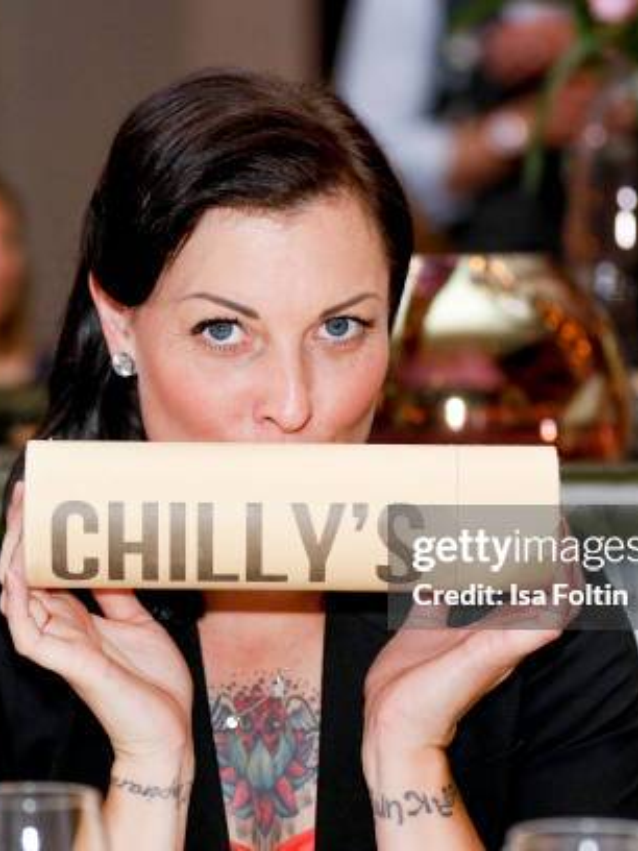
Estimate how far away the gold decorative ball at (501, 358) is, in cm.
237.9
